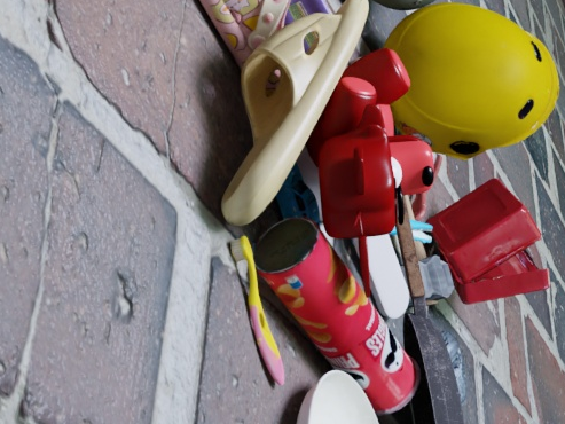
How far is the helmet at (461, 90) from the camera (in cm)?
137.7
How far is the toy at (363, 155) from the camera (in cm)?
97.9
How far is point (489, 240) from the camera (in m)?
1.354
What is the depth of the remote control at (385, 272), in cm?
119.6
